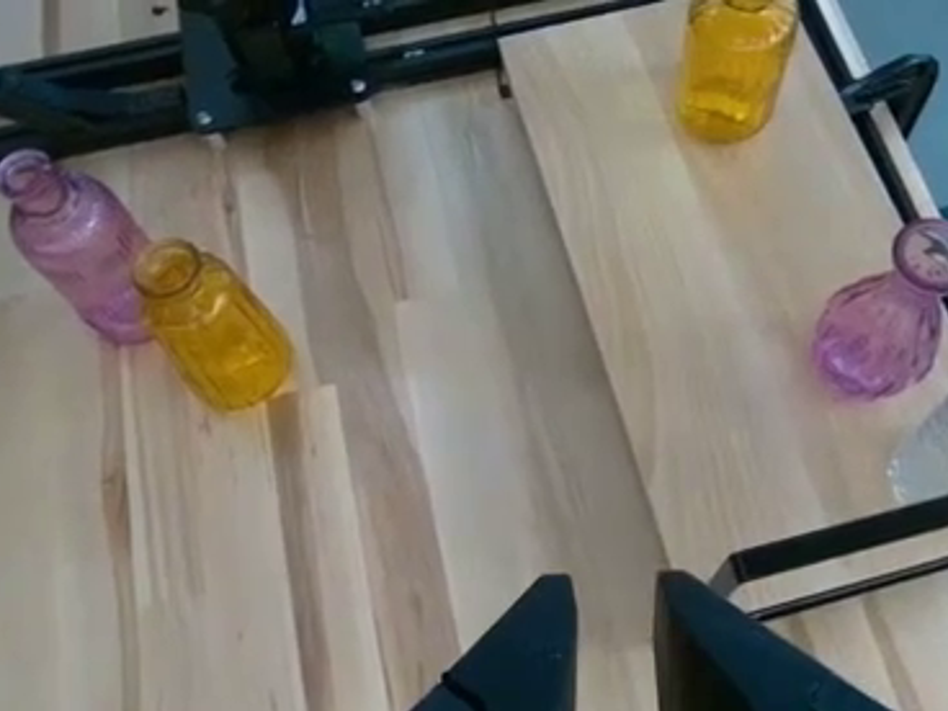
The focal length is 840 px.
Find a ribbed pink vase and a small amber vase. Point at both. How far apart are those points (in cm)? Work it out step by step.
Ribbed pink vase: pixel (75, 233), depth ~ 44.9 cm
Small amber vase: pixel (220, 333), depth ~ 45.3 cm
Difference in the image plane ~ 9.5 cm
Depth difference = 45.3 - 44.9 = 0.4 cm
Total distance = sqrt(difference in the image plane**2 + depth difference**2) = sqrt(9.5**2 + 0.4**2) = 9.5 cm
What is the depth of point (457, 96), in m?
0.592
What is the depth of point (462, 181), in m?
0.568
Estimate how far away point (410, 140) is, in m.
0.581
